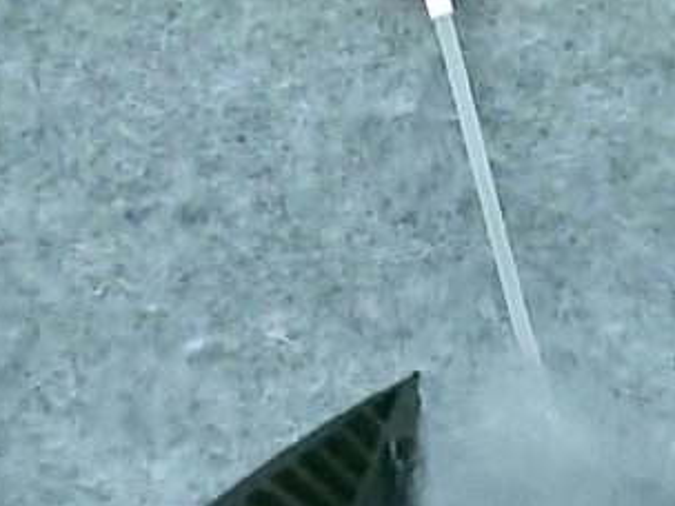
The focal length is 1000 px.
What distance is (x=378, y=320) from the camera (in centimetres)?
18.8

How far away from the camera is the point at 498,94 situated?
0.564 ft

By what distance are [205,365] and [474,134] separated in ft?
0.229

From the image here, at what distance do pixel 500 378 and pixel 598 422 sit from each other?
20 millimetres

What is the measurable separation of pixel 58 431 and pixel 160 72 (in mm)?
77

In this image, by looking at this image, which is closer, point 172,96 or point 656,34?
point 656,34

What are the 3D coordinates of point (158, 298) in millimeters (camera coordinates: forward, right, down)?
(197, -34, 9)

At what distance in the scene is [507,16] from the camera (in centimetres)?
16.9

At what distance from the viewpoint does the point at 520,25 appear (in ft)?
0.553

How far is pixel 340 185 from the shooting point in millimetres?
183

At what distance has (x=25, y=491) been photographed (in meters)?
0.215

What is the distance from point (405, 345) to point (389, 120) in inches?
1.67

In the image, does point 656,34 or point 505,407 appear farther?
point 505,407

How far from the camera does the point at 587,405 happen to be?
18.3 cm

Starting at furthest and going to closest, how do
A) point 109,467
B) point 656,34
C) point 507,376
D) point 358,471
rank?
point 109,467 > point 507,376 > point 656,34 > point 358,471

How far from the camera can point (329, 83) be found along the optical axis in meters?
0.179

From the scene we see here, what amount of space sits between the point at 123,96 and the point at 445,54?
0.061 meters

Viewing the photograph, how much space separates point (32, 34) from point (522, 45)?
88 mm

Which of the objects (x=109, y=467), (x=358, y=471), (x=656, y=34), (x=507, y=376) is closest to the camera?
(x=358, y=471)

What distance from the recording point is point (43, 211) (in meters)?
0.197

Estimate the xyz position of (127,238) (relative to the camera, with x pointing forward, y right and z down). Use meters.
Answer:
(0.195, -0.039, -0.003)

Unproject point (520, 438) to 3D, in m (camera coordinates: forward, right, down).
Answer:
(0.188, 0.035, 0.035)
